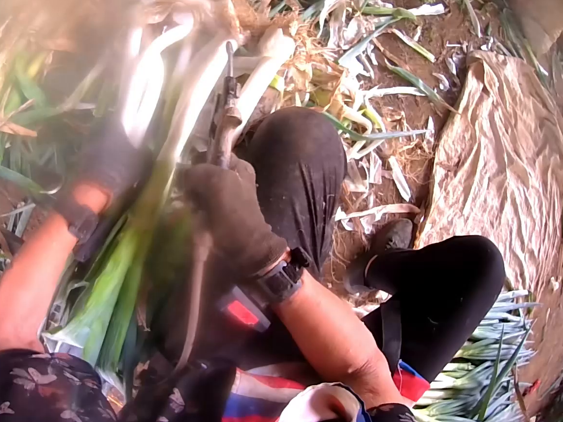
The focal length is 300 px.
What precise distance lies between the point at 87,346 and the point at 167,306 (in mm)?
127

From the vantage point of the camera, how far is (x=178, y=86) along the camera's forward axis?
396mm

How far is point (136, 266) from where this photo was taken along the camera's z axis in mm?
337

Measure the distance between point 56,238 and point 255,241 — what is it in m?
0.21

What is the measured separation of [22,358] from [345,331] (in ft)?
1.04

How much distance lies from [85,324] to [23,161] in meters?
0.34

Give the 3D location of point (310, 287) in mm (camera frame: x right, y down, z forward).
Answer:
(32, 79, 306)

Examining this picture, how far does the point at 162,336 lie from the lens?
360 mm

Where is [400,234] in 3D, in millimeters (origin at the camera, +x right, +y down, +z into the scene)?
(342, 64, 793)

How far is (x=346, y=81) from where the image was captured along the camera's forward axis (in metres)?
0.78

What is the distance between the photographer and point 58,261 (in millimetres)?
251

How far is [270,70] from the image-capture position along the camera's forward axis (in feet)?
1.33

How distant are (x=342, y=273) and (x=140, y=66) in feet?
2.23

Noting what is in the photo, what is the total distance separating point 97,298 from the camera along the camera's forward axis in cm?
27.5

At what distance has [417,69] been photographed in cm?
82.1

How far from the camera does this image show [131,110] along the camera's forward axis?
352mm

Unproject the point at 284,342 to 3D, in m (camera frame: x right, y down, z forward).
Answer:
(0.011, 0.154, 0.328)

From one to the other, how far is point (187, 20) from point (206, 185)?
0.942 ft
